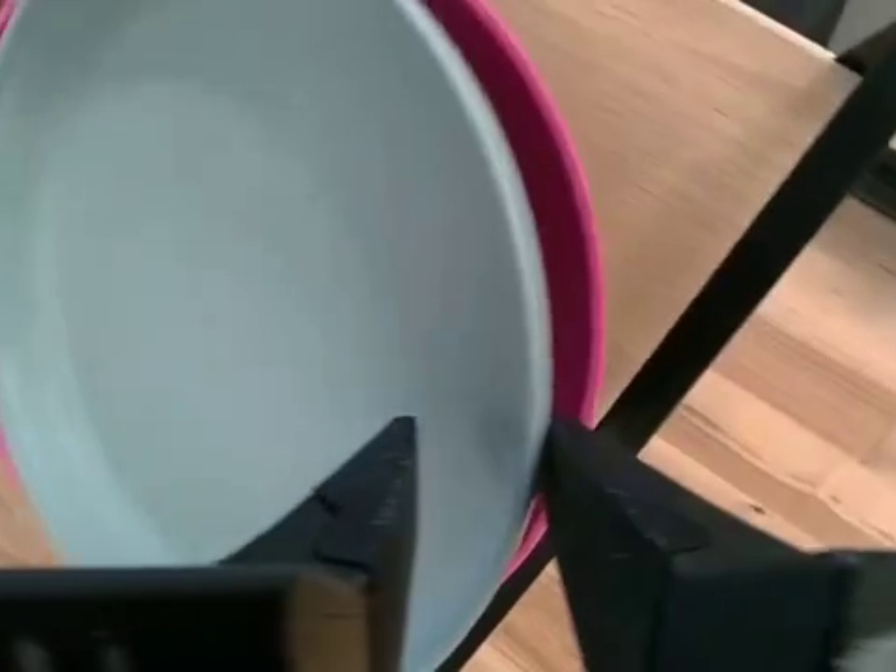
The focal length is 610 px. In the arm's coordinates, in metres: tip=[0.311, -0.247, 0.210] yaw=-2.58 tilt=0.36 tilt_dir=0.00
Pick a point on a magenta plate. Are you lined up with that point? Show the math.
Magenta plate: at (572, 280)
Spot straight below the gripper: (486, 430)
Error right in the picture ~ 0.013 m
Error up in the picture ~ 0.026 m
Picture right, in the arm's axes = (cos(yaw), sin(yaw)) = (cos(-2.58), sin(-2.58)) = (-0.846, -0.533)
Picture up, in the arm's axes = (-sin(yaw), cos(yaw)) = (0.533, -0.846)
Move = error right * picture right + error up * picture up = 0.013 * (-0.846, -0.533) + 0.026 * (0.533, -0.846) = (0.003, -0.029) m
New position = tip + move = (0.311, -0.247) + (0.003, -0.029) = (0.314, -0.276) m
Length of the move = sqrt(0.003**2 + (-0.029)**2) = 0.029 m
Lined up (within 0.02 m)? 0.029 >= 0.02, so no
